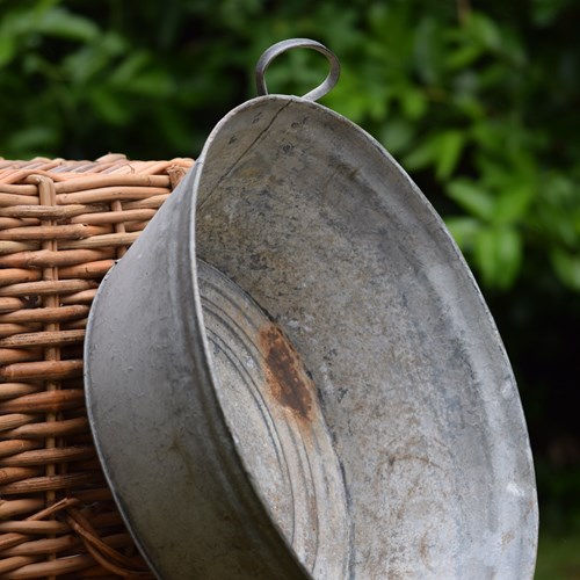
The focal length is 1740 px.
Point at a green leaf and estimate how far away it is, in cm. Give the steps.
Location: (498, 255)
Edge pixels: (498, 227), (499, 288)
Apparent size = √((499 - 498)² + (288 - 227)²) = 61 px
Real size ≈ 7.2 cm
Depth = focal length · real size / apparent size = 1740 · 7.2 / 61 = 205.4 cm
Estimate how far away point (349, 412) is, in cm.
150.6
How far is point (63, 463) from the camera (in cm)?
132.1
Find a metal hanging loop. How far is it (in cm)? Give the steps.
Location: (298, 45)
Edge pixels: (258, 62), (339, 70)
Apparent size = √((339 - 258)² + (70 - 62)²) = 81 px
Real size ≈ 6.4 cm
Depth = focal length · real size / apparent size = 1740 · 6.4 / 81 = 137.5 cm
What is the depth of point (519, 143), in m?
2.173
